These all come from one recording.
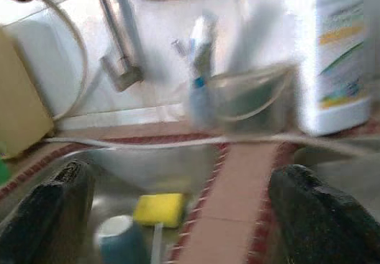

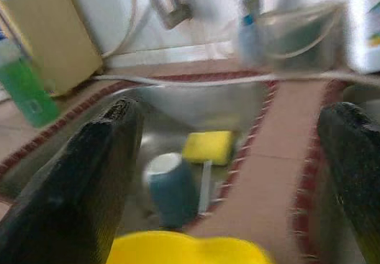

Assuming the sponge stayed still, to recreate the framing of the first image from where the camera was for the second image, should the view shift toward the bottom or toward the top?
toward the top

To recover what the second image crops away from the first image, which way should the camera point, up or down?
up

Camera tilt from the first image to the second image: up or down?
down

